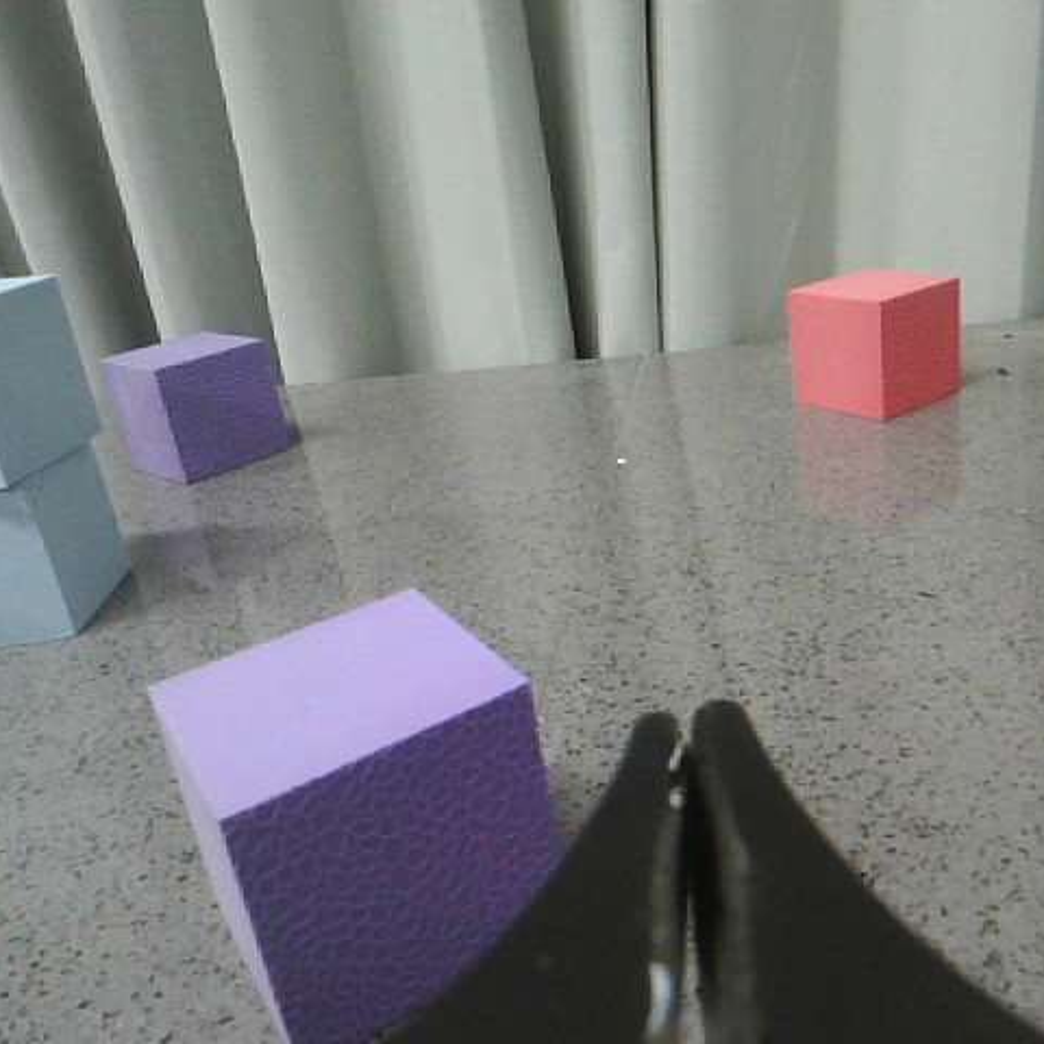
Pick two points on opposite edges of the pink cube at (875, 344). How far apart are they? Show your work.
Real size ≈ 8.5 cm
Edge pixels: (790, 344), (960, 344)
Apparent size = 960 - 790 = 170 px
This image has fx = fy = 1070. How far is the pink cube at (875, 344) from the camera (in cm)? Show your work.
Depth = focal length * real size / apparent size = 1070 * 8.5 / 170 = 53.5 cm
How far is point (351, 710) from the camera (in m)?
0.211
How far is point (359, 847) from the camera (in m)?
0.200
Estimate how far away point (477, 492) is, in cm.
48.9
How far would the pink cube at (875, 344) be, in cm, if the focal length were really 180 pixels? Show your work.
Depth = focal length * real size / apparent size = 180 * 8.5 / 170 = 9.0 cm
